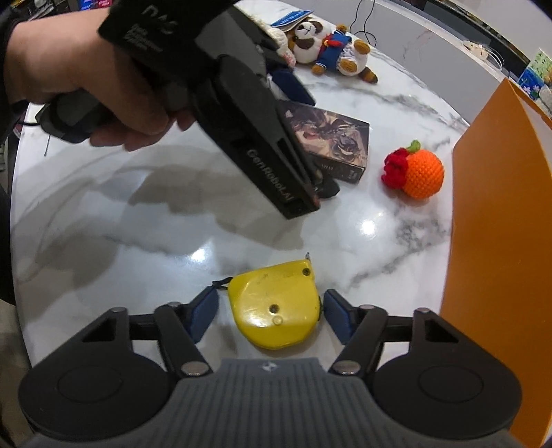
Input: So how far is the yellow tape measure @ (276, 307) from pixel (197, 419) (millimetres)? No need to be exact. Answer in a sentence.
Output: The distance from the yellow tape measure @ (276, 307) to pixel (197, 419) is 105 mm.
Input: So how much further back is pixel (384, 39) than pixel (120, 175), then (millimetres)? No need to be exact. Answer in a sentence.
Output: Taking pixel (120, 175) as the reference, pixel (384, 39) is farther away by 739 mm.
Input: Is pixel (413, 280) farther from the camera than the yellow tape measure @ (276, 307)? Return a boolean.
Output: True
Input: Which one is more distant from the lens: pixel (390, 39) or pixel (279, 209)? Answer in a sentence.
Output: In terms of distance to the camera, between pixel (390, 39) and pixel (279, 209) the larger belongs to pixel (390, 39).
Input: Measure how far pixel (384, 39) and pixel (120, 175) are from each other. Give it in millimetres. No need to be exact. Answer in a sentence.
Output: Going straight from pixel (384, 39) to pixel (120, 175) covers 1369 mm.
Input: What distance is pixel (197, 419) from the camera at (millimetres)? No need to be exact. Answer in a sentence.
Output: The distance from the camera to pixel (197, 419) is 38 mm.
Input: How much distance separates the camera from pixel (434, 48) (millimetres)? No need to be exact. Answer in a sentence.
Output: The range from the camera to pixel (434, 48) is 772 mm.
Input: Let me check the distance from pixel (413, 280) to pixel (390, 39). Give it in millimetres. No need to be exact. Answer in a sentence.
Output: The actual distance between pixel (413, 280) and pixel (390, 39) is close to 1326 mm.
